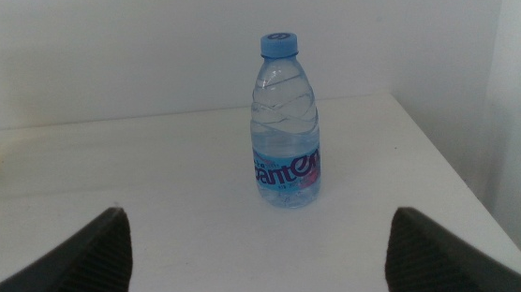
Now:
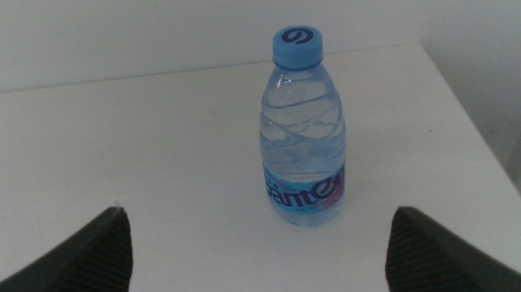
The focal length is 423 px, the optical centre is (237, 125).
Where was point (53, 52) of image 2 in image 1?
[81, 90]
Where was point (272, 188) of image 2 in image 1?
[259, 169]
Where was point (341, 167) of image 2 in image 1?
[316, 149]
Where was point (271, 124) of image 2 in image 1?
[259, 106]
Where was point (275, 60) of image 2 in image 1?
[262, 54]
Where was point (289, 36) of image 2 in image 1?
[272, 37]
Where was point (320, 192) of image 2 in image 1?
[297, 168]
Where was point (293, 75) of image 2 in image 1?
[276, 62]
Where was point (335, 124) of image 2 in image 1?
[309, 106]
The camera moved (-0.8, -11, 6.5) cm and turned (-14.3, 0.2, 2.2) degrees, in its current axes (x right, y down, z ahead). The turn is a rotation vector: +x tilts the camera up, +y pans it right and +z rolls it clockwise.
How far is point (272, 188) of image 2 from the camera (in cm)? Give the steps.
Same point in image 1: (259, 169)
Lens distortion: small
With the camera's turn undone = (259, 169) rotated by (14.3, -0.2, -2.2) degrees = (257, 62)
Parallax in y = 62 - 188 = -126 px
Pixels from centre = 62 - 125 = -63 px
Depth = (focal length * move down - pixels from centre * move ahead) / parallax = (423 * (-11) - (-63) * 6.5) / (-126) = (-4653 - (-409.5)) / (-126) = -4243.5 / (-126) = 33.7 cm
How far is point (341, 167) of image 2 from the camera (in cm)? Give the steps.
Same point in image 1: (316, 149)
Lens distortion: small
With the camera's turn undone = (316, 149) rotated by (14.3, -0.2, -2.2) degrees = (315, 39)
Parallax in y = 39 - 167 = -128 px
Pixels from centre = 39 - 125 = -86 px
Depth = (focal length * move down - pixels from centre * move ahead) / parallax = (423 * (-11) - (-86) * 6.5) / (-128) = (-4653 - (-559)) / (-128) = -4094 / (-128) = 32.0 cm
